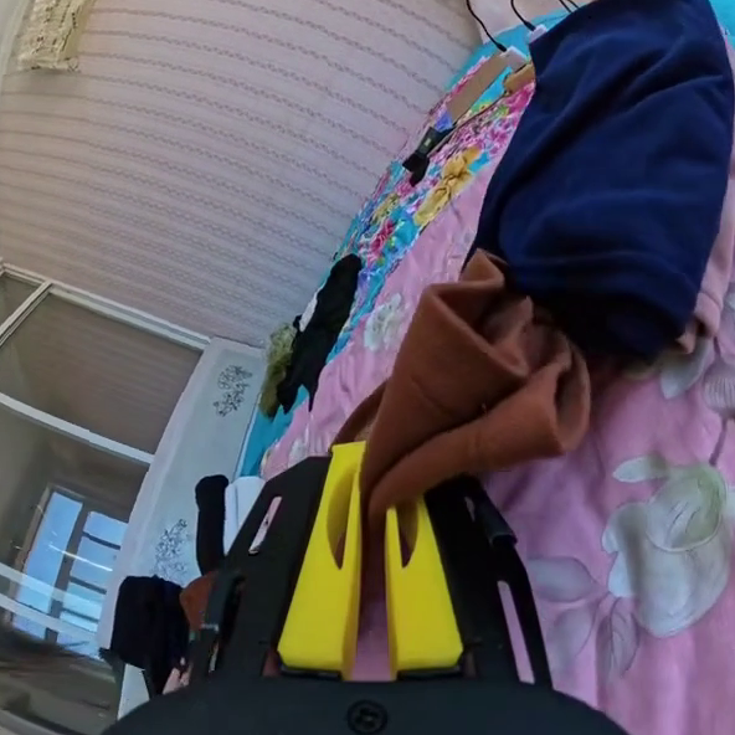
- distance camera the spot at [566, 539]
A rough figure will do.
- 16 cm
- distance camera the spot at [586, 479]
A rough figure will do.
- 17 cm
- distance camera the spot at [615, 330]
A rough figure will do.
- 14 cm
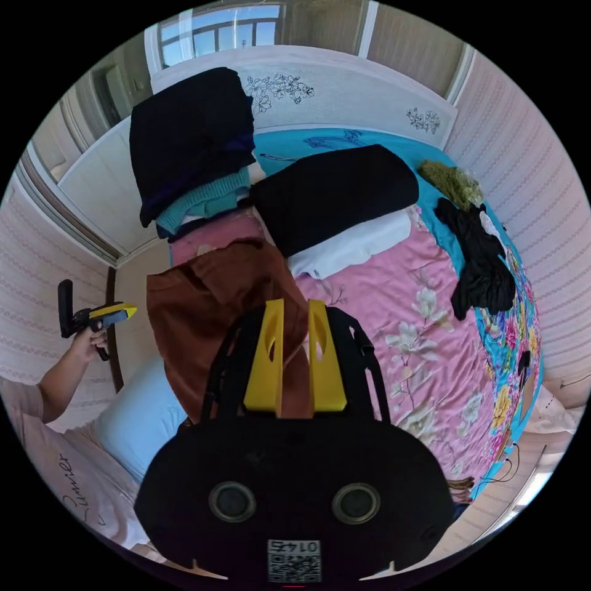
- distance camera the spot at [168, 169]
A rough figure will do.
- 20 cm
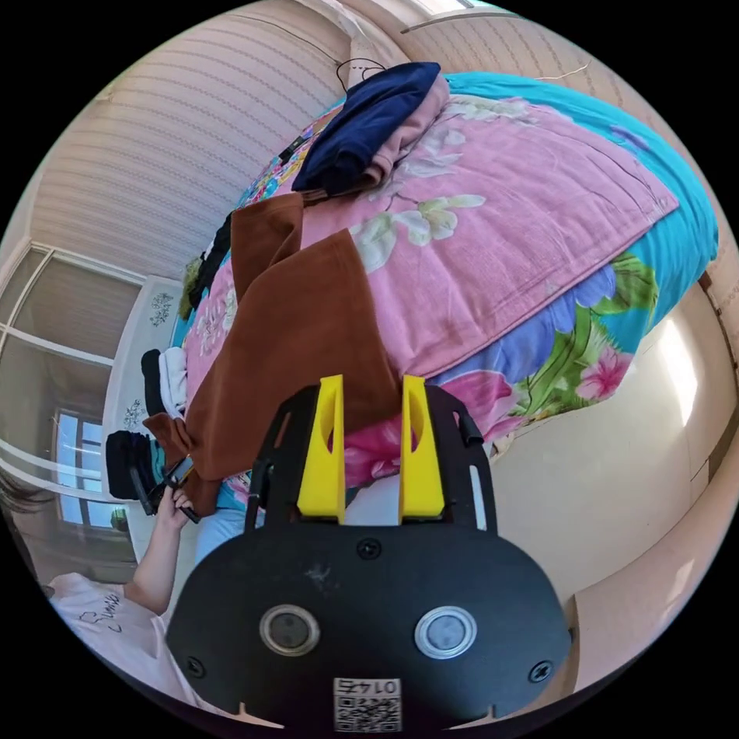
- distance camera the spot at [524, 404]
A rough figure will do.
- 15 cm
